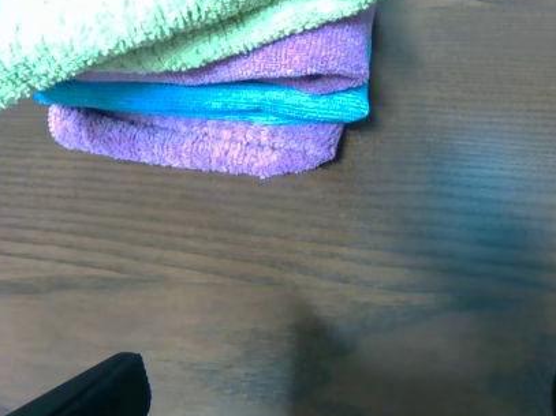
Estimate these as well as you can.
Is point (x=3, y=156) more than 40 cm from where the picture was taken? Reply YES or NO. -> NO
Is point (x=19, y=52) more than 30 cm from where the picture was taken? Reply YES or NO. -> NO
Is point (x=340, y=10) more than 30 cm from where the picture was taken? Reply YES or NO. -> NO
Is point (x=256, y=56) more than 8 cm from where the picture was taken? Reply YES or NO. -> YES
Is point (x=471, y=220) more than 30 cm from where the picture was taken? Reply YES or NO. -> NO
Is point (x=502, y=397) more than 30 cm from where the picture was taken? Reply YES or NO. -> NO
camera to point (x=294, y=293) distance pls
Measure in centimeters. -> 18.9 cm
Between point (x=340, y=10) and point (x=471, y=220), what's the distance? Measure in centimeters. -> 10.2 cm
